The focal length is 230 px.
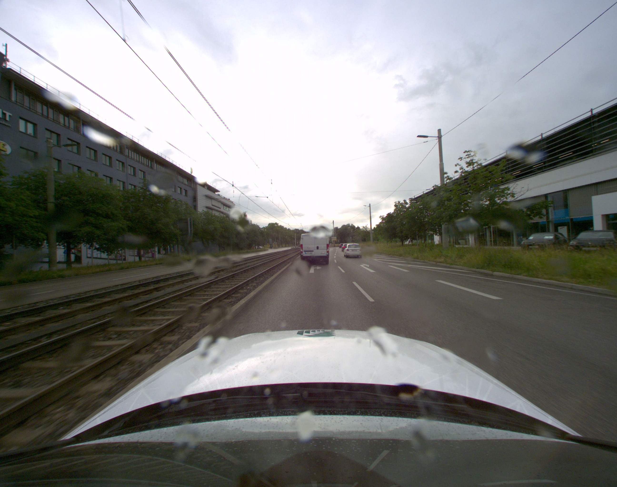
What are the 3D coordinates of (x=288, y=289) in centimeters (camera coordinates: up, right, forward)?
(-154, -80, 758)

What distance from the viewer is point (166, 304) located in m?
6.31

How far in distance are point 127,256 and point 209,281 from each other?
142 ft

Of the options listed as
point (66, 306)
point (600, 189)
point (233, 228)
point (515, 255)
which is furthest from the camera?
point (233, 228)

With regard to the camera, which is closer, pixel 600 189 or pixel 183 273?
pixel 183 273

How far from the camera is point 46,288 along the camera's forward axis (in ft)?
36.8

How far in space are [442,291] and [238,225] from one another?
61472 millimetres

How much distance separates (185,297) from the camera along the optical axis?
7081 mm

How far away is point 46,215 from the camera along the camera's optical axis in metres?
17.2

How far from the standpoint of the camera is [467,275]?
10.1m

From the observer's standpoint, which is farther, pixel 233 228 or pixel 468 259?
pixel 233 228

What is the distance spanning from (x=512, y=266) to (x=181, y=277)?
1615 cm

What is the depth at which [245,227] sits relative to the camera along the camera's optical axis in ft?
238

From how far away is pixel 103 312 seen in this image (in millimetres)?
5483

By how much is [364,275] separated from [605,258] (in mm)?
7900

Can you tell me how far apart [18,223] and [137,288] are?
517 inches

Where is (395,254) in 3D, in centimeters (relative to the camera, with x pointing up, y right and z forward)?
(-128, 854, 2369)

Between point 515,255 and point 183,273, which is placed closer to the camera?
point 515,255

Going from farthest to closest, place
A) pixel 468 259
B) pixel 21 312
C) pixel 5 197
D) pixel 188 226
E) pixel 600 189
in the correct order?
pixel 188 226, pixel 600 189, pixel 5 197, pixel 468 259, pixel 21 312

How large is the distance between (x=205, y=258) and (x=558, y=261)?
40056 mm

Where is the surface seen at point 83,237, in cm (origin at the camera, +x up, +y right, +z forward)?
(41, -2003, 2015)

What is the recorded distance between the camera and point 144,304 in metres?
6.45

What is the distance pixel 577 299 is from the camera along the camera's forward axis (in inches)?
231
